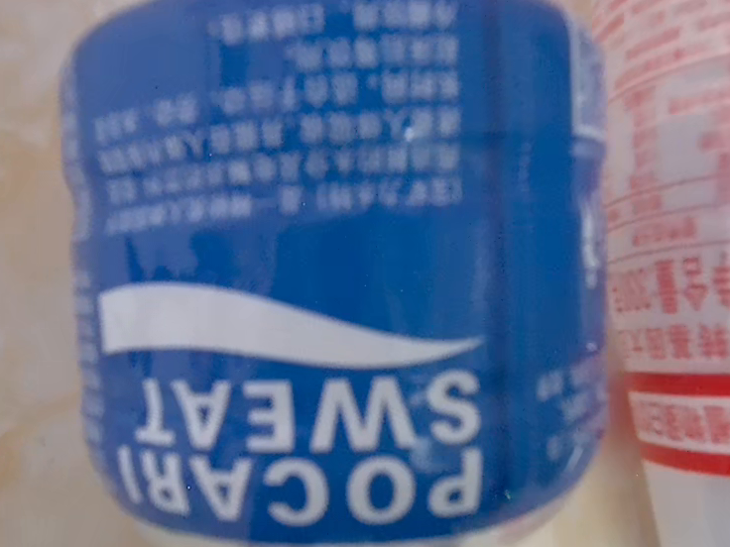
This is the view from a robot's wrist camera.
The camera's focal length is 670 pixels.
Operator: Let me know the depth of the spot at column 82, row 453. [mm] Roughly is fine.
Robot: About 119 mm.
Operator: Check whether the distance from the camera to the spot at column 611, row 514 is below 53 mm.
Robot: No.
Operator: Depth estimate for the spot at column 653, row 224, please. [mm] Roughly is fine.
Robot: About 99 mm.
Operator: Let me know the depth of the spot at column 507, row 445. [mm] Roughly is fine.
Robot: About 61 mm.
